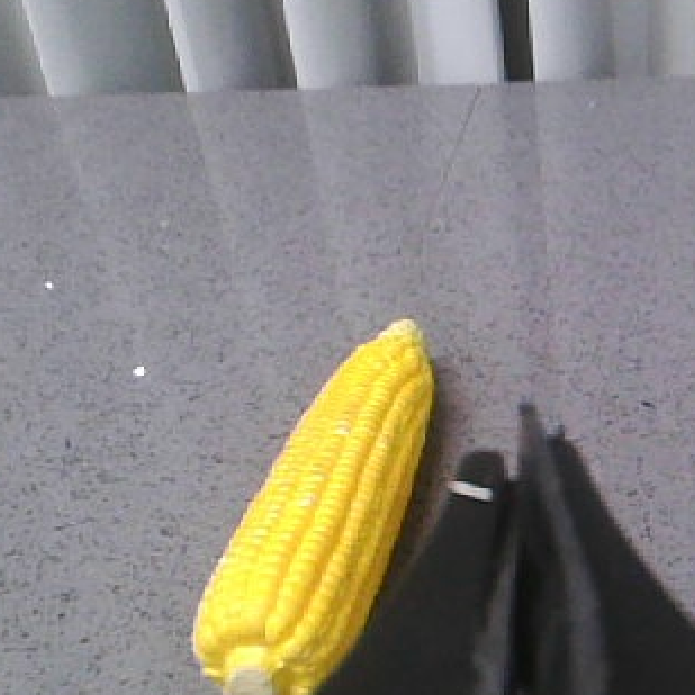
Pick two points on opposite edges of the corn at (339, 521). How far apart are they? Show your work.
Actual span ≈ 4.6 cm
Opposite edges: (265, 483), (391, 548)
Span in the image = √((391 − 265)² + (548 − 483)²) = 142 px
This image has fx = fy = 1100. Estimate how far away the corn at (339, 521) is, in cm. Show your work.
Depth = focal length × actual span / span in the image = 1100 × 4.6 / 142 = 35.6 cm
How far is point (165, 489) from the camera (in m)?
0.44
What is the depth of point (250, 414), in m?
0.47
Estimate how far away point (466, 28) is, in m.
0.78
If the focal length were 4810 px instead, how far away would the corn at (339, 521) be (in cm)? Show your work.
Depth = focal length × actual span / span in the image = 4810 × 4.6 / 142 = 155.8 cm
